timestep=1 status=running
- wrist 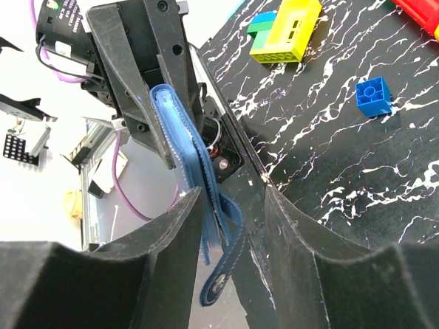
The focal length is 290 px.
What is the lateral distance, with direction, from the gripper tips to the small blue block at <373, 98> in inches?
6.6 right
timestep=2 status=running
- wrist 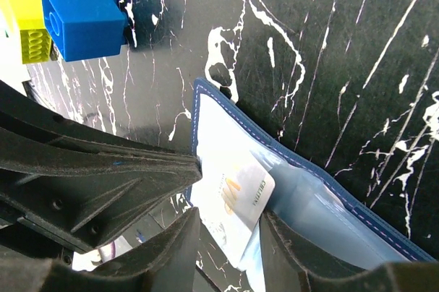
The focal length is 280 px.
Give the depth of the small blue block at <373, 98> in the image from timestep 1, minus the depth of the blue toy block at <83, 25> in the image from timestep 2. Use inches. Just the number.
7.2
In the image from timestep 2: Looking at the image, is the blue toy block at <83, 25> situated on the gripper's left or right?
left
